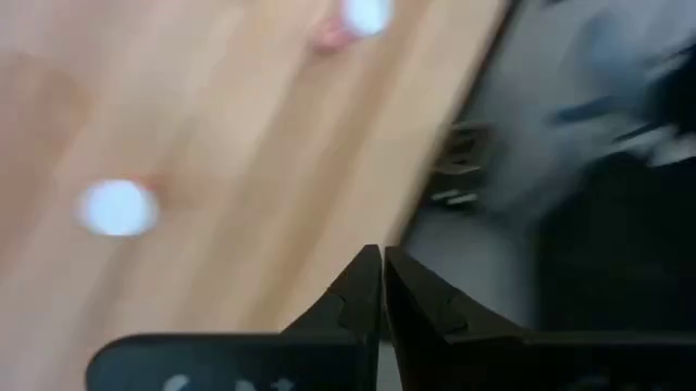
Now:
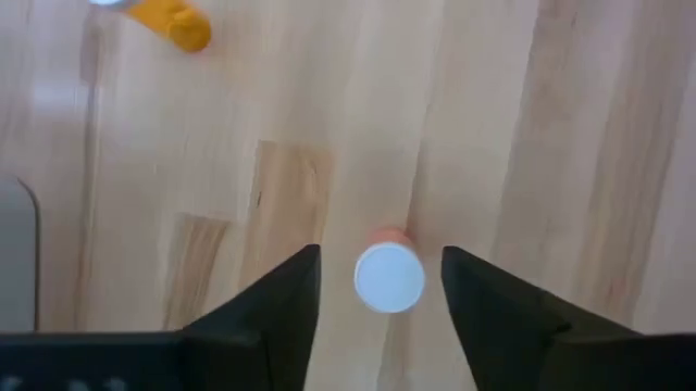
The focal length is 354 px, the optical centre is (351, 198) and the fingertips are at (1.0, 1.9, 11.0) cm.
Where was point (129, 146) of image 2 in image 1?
out of view
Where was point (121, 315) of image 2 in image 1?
out of view
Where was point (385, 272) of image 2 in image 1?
[122, 204]
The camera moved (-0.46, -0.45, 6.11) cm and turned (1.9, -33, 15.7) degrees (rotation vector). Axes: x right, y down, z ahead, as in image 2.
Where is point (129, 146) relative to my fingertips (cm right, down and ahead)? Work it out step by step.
Match in image 1: out of view, so can't triangulate
Depth by eye ≈ 20.4 cm
Right of the camera = (x - centre x) · depth / focal length = (129 - 351) · 20.4 / 354 = -12.8 cm
Down from the camera = (y - centre y) · depth / focal length = (146 - 198) · 20.4 / 354 = -3.0 cm
Offset = (right, down, depth) - fingertips = (-12.8, -3.0, 20.4) - (1.0, 1.9, 11.0) = (-13.8, -4.9, 9.4) cm
Between the fingers? no
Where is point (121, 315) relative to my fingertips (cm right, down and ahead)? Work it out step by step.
Match in image 1: out of view, so can't triangulate
Depth by eye ≈ 21.4 cm
Right of the camera ≈ -14.1 cm
Down from the camera ≈ 7.2 cm
Offset = (right, down, depth) - fingertips = (-14.1, 7.2, 21.4) - (1.0, 1.9, 11.0) = (-15.1, 5.3, 10.4) cm
Between the fingers? no
